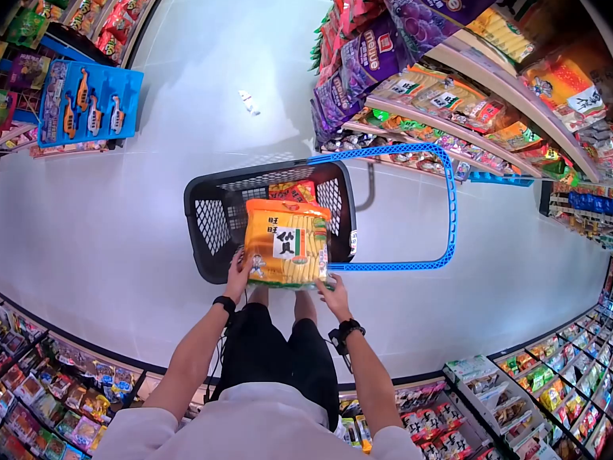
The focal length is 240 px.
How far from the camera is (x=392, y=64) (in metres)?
0.318

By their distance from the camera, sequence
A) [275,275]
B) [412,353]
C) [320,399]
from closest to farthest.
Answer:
[320,399]
[275,275]
[412,353]

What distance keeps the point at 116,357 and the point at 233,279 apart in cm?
151.9

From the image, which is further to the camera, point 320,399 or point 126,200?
point 126,200

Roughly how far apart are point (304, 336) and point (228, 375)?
299 mm

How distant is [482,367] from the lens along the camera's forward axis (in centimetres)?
135.7

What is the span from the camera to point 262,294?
0.976 m

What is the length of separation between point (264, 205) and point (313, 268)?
26.0 centimetres

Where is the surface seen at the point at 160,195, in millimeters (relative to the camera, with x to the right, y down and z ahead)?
(-829, -203, 1203)

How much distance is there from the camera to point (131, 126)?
975 mm

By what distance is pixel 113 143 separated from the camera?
3.488ft

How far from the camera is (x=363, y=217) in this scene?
1.317 m

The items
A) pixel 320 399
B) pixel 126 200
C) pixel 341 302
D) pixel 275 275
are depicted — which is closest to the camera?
pixel 320 399

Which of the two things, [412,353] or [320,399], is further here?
[412,353]

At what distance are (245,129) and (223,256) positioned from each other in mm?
658

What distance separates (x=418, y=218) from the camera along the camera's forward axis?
48.69 inches

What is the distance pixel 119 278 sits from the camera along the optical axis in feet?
3.858

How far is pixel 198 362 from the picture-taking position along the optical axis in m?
0.321

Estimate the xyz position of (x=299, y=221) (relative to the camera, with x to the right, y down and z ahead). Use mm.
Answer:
(-23, -26, 773)

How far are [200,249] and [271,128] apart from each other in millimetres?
717

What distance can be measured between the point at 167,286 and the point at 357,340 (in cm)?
128.4

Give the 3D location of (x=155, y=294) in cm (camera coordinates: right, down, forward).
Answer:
(-96.1, 40.2, 129.3)
